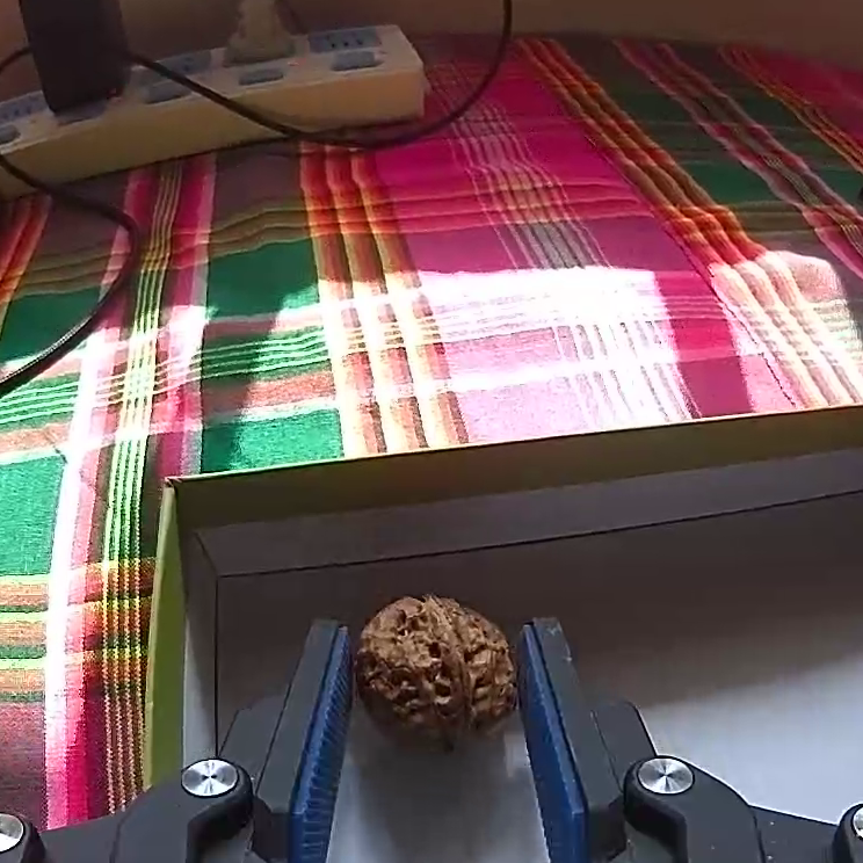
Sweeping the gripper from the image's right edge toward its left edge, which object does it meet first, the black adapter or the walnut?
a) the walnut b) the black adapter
a) the walnut
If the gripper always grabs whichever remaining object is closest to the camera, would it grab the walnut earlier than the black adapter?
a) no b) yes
b) yes
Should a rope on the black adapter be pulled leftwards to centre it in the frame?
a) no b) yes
a) no
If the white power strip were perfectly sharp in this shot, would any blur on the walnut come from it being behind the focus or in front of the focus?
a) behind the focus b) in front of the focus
b) in front of the focus
